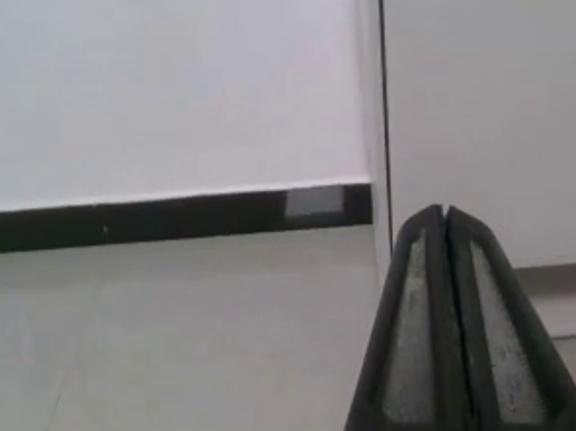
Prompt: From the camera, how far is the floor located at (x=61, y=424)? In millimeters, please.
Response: Looks like 742 mm.

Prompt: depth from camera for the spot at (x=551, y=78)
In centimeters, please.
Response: The spot at (x=551, y=78) sits about 51.9 cm away.

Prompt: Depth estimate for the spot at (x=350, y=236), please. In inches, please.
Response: 35.2 in from the camera.

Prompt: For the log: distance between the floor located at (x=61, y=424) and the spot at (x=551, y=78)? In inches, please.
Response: Estimated: 24.9 in.

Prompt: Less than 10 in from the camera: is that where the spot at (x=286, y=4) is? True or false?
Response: false

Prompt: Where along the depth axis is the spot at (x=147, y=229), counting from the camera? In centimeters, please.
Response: Approximately 93.1 cm.

